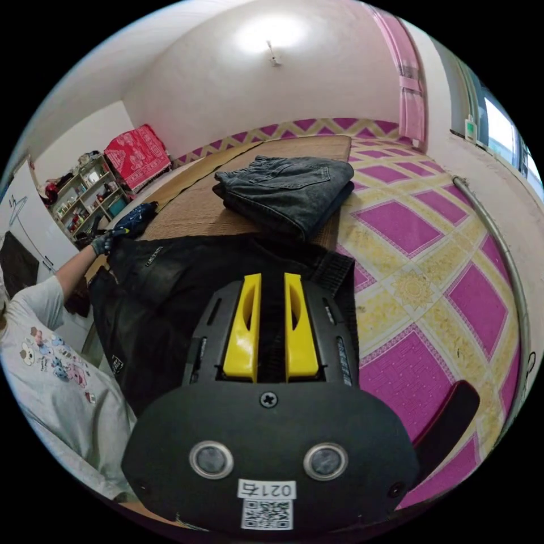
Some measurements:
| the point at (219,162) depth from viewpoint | 121.8 centimetres |
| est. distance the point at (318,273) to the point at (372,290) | 10.6 centimetres |
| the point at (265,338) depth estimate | 23.9 centimetres |
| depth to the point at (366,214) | 37.5 centimetres |
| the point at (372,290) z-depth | 25.5 centimetres |
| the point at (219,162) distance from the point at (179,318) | 149.5 centimetres |
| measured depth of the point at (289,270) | 29.8 centimetres |
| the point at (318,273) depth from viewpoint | 26.5 centimetres |
